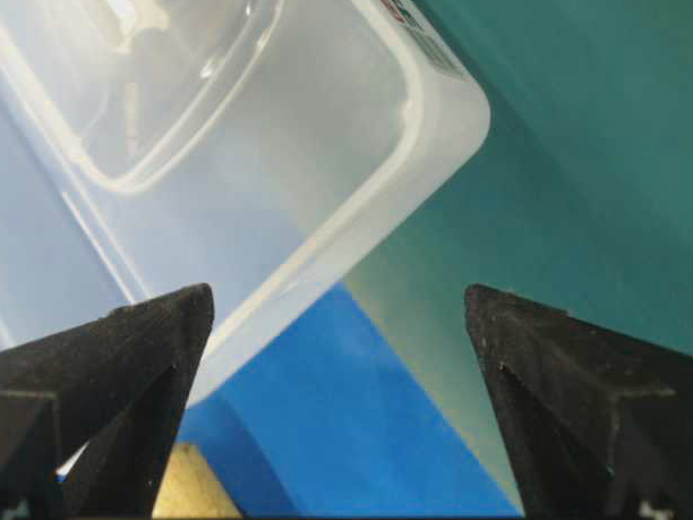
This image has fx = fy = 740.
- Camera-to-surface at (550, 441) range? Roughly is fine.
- 0.12 m.
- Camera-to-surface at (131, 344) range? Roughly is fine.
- 0.11 m.
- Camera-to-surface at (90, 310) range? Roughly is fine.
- 0.33 m.
